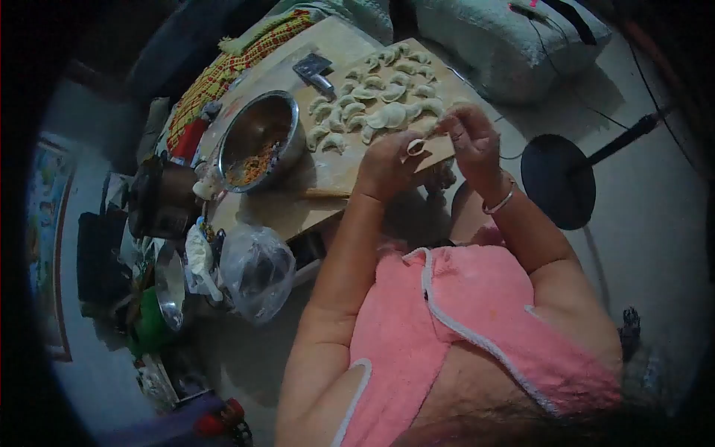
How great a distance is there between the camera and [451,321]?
191 mm

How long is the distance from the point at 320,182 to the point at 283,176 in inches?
3.70

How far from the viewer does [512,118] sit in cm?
81.5

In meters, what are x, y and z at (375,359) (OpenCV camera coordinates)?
(0.000, 0.130, 0.208)

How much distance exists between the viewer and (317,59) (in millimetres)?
558

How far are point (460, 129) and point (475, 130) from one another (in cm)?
1.9

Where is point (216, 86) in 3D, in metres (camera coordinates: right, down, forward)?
(-0.877, -0.798, 0.842)

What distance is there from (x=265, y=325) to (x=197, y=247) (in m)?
0.336

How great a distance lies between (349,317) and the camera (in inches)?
11.22

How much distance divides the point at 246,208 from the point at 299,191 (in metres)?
0.167

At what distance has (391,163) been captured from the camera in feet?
1.007

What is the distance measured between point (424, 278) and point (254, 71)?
1.027 m

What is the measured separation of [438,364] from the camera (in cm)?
18.0

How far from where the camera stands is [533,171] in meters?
0.782

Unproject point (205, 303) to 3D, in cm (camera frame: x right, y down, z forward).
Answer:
(-53.5, 22.9, 54.8)

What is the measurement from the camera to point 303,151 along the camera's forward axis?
482 mm

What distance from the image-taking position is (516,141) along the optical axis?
83.6 cm
